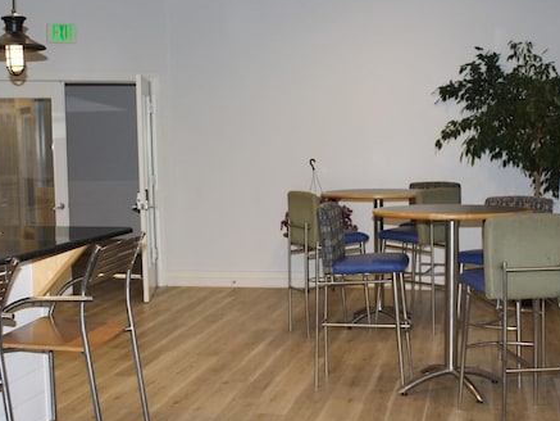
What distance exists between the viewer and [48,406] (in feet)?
11.8

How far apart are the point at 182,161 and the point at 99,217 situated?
9.23 ft

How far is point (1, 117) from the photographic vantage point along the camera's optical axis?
7.57 m

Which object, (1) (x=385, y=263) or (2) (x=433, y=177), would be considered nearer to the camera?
(1) (x=385, y=263)

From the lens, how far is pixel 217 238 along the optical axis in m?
8.02

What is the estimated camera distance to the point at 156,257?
7856mm

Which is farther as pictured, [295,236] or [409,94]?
[409,94]

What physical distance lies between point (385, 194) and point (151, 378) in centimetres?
236

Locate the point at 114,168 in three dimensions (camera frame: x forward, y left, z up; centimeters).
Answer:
(1040, 212, 54)

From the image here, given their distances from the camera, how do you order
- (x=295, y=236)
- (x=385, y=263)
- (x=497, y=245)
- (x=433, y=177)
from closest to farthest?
(x=497, y=245) < (x=385, y=263) < (x=295, y=236) < (x=433, y=177)

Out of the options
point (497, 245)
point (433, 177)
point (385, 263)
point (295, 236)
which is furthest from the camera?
point (433, 177)

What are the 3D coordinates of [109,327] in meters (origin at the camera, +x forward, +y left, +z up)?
(3.20, 0.67, -0.46)

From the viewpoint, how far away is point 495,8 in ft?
24.1

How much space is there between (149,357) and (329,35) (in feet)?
12.3

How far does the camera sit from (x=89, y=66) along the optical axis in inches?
304

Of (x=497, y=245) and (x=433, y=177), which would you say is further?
(x=433, y=177)

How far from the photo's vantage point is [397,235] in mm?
6329

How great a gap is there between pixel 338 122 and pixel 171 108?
1667 millimetres

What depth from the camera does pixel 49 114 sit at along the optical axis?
758 cm

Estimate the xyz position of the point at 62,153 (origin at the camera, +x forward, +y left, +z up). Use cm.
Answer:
(756, 204, 53)

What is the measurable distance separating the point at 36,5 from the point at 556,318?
5420 millimetres

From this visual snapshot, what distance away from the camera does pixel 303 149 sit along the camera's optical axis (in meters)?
7.80

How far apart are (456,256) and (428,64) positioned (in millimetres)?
3417
